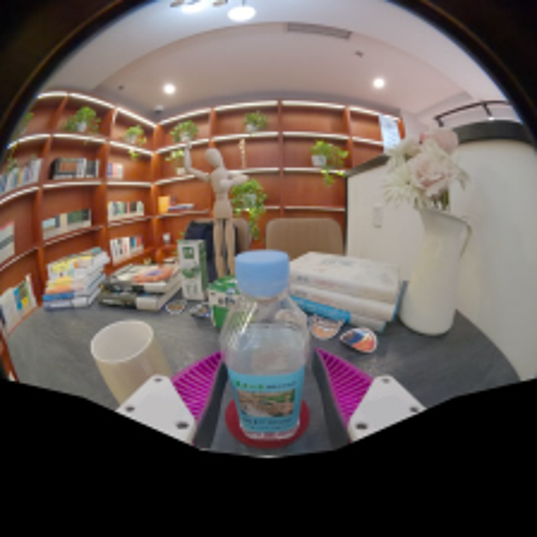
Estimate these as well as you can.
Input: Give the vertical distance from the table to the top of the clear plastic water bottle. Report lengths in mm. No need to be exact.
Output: Its top is 175 millimeters up.
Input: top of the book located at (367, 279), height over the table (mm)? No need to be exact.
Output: It reaches 78 millimeters.
